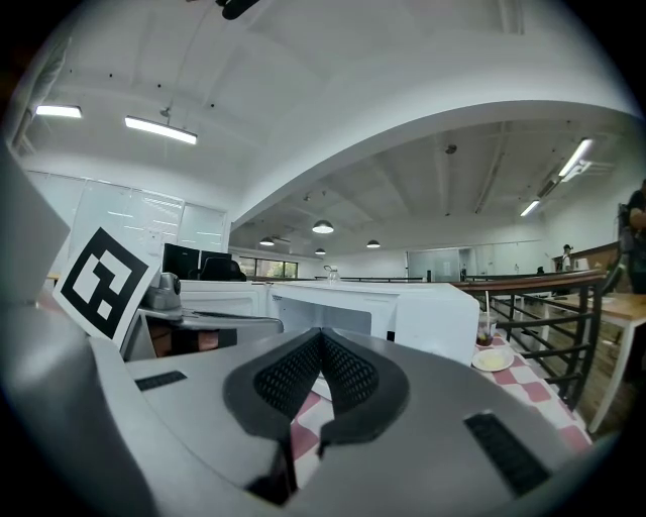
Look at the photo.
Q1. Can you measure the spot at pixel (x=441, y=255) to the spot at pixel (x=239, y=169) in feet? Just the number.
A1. 22

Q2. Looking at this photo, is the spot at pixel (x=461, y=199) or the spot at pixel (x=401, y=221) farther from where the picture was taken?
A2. spot at pixel (x=401, y=221)

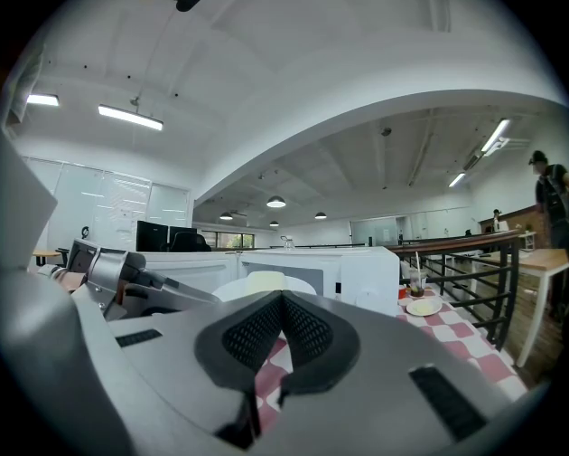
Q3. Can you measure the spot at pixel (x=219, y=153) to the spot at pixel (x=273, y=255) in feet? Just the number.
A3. 10

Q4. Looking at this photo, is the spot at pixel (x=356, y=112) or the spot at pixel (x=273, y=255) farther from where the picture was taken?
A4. spot at pixel (x=356, y=112)

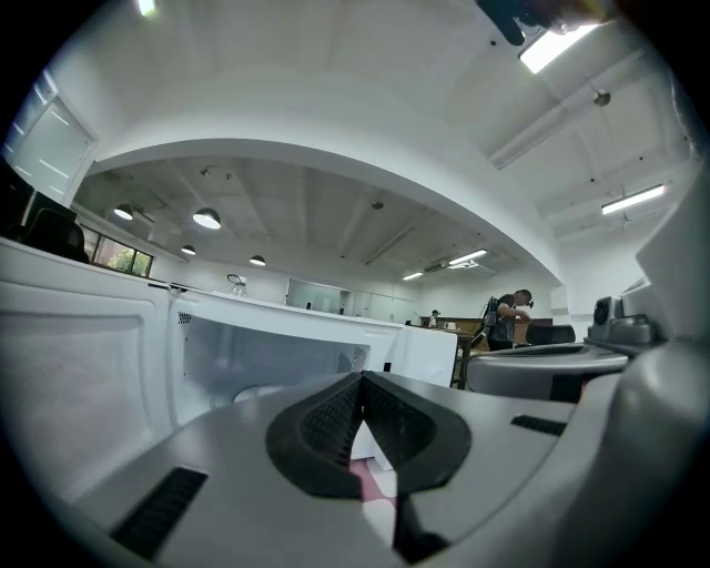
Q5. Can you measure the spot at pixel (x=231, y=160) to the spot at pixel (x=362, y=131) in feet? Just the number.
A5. 9

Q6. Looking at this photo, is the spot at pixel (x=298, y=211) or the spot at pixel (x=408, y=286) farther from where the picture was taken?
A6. spot at pixel (x=408, y=286)

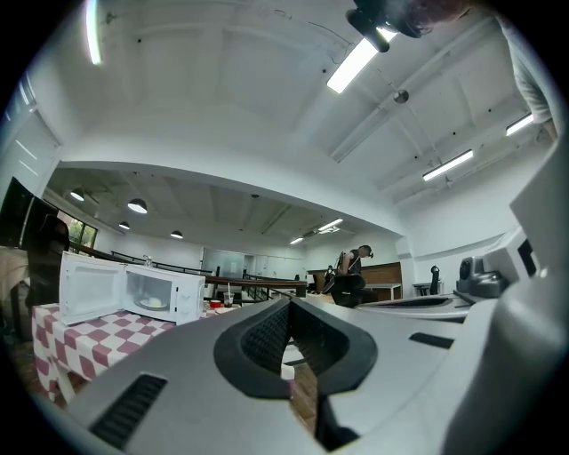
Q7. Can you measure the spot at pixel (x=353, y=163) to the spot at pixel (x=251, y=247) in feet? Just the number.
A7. 17

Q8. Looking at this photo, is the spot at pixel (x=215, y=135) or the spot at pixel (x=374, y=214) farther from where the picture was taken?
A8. spot at pixel (x=374, y=214)

